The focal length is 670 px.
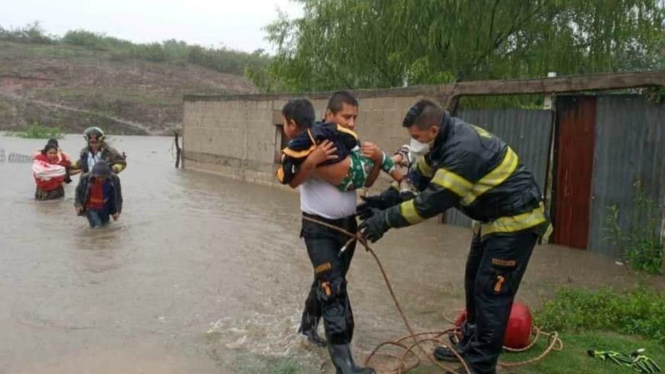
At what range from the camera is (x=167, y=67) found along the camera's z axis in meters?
53.4

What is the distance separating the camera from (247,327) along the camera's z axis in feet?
17.3

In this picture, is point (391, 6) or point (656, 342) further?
point (391, 6)

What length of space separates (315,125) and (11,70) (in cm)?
4758

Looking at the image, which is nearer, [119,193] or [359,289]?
[359,289]

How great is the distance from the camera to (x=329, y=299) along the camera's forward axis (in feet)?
13.7

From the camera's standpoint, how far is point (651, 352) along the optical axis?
183 inches

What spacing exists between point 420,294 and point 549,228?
2367 mm

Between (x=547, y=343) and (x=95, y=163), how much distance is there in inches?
267

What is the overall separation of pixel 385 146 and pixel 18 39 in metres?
60.1

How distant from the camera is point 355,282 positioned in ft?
22.4

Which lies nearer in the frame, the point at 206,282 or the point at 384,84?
the point at 206,282

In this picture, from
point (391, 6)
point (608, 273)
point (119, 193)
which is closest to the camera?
point (608, 273)

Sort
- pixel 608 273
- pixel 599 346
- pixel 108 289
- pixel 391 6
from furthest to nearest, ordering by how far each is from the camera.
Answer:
1. pixel 391 6
2. pixel 608 273
3. pixel 108 289
4. pixel 599 346

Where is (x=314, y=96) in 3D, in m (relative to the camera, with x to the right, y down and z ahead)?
(-0.38, -1.89, 14.07)

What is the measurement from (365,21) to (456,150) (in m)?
12.1

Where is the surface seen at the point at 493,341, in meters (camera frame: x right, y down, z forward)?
(0.96, 0.92, 4.02)

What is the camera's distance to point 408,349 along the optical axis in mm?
4349

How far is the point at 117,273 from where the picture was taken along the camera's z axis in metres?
6.99

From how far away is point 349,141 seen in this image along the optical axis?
168 inches

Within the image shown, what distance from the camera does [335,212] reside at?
4.31 metres

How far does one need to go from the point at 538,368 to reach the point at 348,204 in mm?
1612

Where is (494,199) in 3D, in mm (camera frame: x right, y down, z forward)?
(948, 71, 3955)
